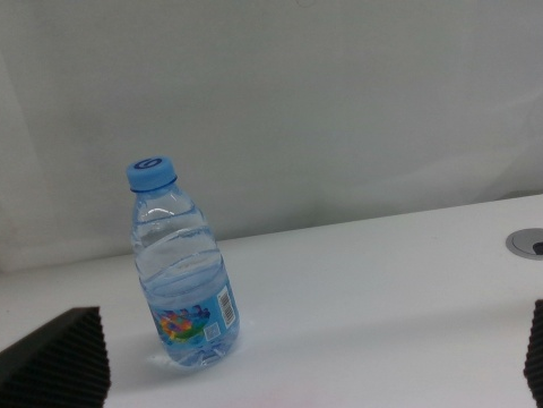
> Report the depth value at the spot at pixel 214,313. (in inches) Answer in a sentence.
The spot at pixel 214,313 has a depth from the camera of 15.3 inches.
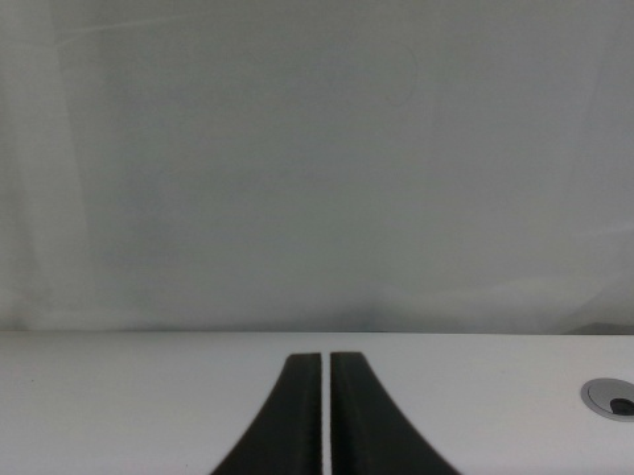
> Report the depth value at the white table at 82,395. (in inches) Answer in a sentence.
The white table at 82,395 has a depth from the camera of 21.6 inches.
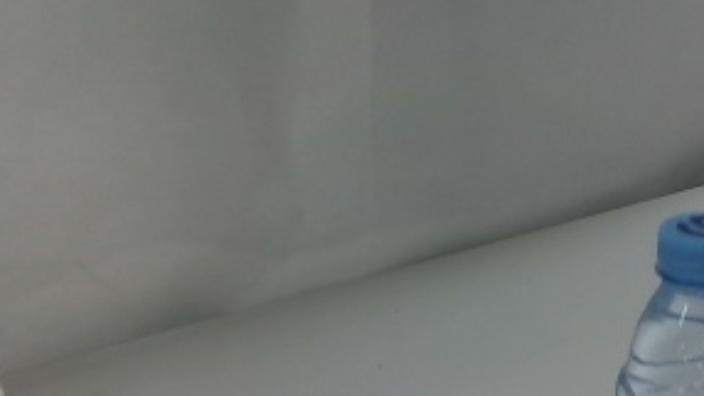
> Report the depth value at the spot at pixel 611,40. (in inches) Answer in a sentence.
The spot at pixel 611,40 has a depth from the camera of 25.1 inches.
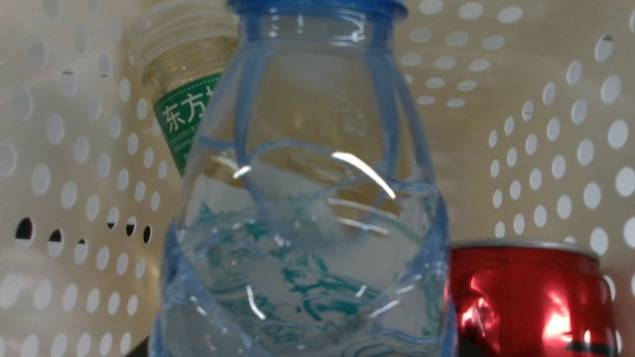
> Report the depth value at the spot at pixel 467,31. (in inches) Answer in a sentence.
The spot at pixel 467,31 has a depth from the camera of 8.5 inches.
